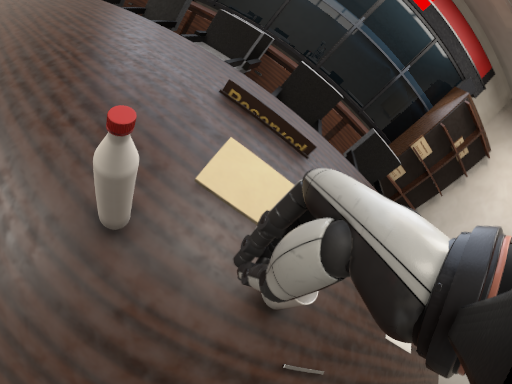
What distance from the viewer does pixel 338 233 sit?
0.10 meters

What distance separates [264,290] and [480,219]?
3.66 metres

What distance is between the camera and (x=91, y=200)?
0.32m

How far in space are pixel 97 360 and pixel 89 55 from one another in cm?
94.1

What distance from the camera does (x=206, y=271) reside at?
38.5 cm

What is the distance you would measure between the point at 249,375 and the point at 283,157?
0.72 metres

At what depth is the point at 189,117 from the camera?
61.5 cm

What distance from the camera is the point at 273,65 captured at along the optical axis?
2256 millimetres

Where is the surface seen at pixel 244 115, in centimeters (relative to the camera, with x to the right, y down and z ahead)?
(-4.8, -31.8, 81.8)

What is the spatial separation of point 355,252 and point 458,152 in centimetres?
365.0

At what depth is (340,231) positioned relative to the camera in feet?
0.31

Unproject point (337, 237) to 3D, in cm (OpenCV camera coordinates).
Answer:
(4.0, 2.2, 9.4)

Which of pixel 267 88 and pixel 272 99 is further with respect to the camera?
pixel 267 88

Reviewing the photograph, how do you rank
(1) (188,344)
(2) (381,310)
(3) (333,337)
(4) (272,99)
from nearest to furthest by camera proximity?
(2) (381,310)
(1) (188,344)
(3) (333,337)
(4) (272,99)

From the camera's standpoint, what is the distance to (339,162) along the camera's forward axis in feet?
3.83

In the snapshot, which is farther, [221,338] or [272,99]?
[272,99]

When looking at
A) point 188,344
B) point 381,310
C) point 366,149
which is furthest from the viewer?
point 366,149

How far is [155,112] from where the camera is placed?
54.0cm

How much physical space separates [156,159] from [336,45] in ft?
10.14

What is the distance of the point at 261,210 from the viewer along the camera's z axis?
0.55 meters

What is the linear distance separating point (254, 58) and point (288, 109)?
142.6 centimetres

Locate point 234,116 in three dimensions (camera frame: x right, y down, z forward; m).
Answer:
(-0.084, -0.296, 0.769)

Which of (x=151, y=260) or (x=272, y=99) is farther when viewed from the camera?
(x=272, y=99)
